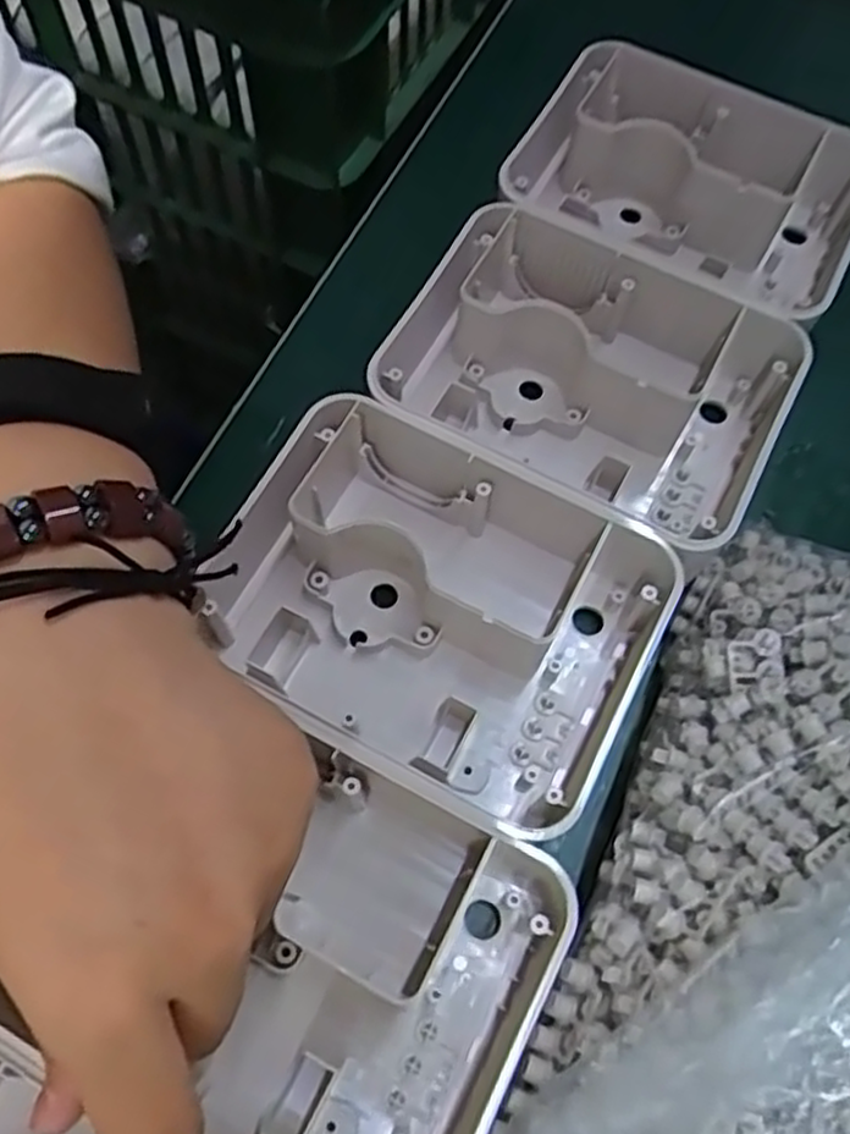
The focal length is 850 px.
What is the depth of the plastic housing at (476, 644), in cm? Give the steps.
Endpoints: (237, 515), (631, 704)
True size ≈ 13.5 cm
Size in pixels = √((631 - 237)² + (704 - 515)²) = 437 px
Distance = focal length · true size / size in pixels = 850 · 13.5 / 437 = 26.3 cm
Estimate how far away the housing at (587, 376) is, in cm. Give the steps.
Endpoints: (424, 285), (769, 457)
True size ≈ 13.5 cm
Size in pixels = √((769 - 424)² + (457 - 285)²) = 385 px
Distance = focal length · true size / size in pixels = 850 · 13.5 / 385 = 29.8 cm
